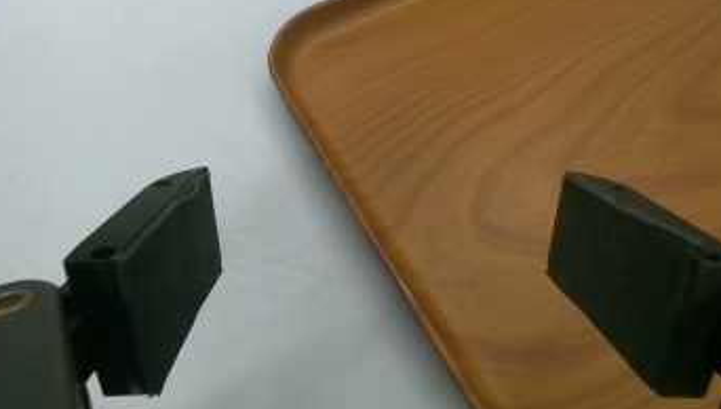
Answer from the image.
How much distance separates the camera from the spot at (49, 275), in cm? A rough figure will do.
17
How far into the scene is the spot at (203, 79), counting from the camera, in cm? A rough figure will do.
21
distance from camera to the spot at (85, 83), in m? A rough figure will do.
0.22
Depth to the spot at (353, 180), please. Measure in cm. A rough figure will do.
17
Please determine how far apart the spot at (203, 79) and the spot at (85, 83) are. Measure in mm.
59
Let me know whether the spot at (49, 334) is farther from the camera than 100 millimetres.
No.
